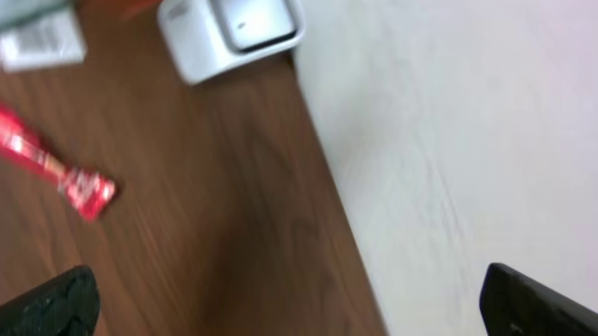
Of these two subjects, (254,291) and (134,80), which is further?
(254,291)

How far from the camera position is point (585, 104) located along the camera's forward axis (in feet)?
1.090

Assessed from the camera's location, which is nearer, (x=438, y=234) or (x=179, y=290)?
(x=179, y=290)

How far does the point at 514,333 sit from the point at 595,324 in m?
0.021

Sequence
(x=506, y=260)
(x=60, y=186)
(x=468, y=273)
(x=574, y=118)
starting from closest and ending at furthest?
(x=60, y=186)
(x=574, y=118)
(x=506, y=260)
(x=468, y=273)

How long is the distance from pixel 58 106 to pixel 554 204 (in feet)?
1.524

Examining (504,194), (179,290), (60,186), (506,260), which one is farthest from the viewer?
(506,260)

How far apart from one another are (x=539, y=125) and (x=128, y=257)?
0.397 metres

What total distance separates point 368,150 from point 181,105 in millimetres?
239

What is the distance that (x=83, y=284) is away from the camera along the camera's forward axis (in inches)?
3.49

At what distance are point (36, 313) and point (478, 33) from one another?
0.394 metres

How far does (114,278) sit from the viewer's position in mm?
342

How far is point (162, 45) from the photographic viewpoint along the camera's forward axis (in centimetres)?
39.0

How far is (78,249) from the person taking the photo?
1.060 feet

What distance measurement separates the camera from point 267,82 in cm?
48.6

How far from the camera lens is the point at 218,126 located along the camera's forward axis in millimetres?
430

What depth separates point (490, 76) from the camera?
14.62 inches

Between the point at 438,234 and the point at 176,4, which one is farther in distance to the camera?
the point at 438,234

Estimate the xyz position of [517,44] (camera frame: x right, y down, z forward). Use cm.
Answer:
(19.3, -11.0, 34.6)

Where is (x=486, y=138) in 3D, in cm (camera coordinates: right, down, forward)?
(19.0, -3.0, 39.8)

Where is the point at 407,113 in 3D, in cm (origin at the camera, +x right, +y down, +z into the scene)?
(12.4, -6.2, 44.4)

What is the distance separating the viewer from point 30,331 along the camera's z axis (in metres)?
0.070

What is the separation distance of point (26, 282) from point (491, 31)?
0.450 meters
